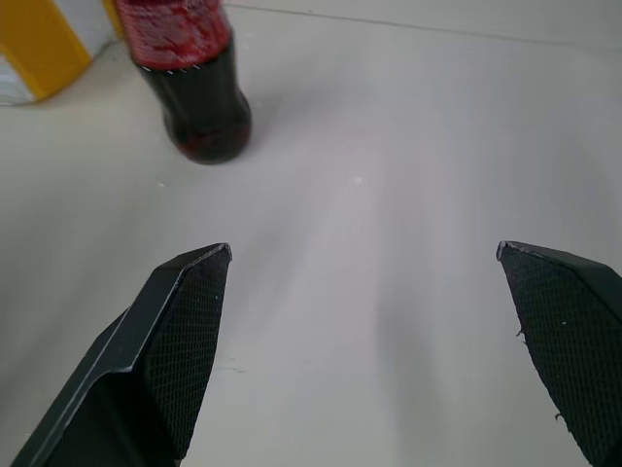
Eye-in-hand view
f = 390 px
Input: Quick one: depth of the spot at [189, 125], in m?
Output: 0.225 meters
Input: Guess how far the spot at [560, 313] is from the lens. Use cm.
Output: 7.6 centimeters
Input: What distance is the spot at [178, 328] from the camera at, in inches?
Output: 2.7 inches
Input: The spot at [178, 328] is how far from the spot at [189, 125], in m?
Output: 0.183 meters
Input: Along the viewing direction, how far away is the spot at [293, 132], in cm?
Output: 27.5 centimeters
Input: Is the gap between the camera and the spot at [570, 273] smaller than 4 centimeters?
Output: no
